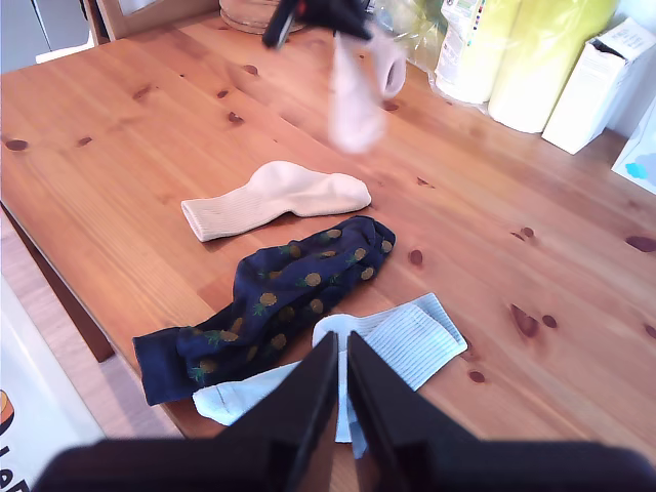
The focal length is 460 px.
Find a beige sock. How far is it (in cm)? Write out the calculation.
Location: (281, 187)
Edges: (184, 212), (352, 178)
Size in the image = sqrt((352 - 184)**2 + (212 - 178)**2) = 171 px
Actual size ~ 20.5 cm
Distance = focal length * actual size / size in the image = 460 * 20.5 / 171 = 55.1 cm
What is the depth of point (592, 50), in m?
0.59
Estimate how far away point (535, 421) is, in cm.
40.4
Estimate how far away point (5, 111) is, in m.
0.67
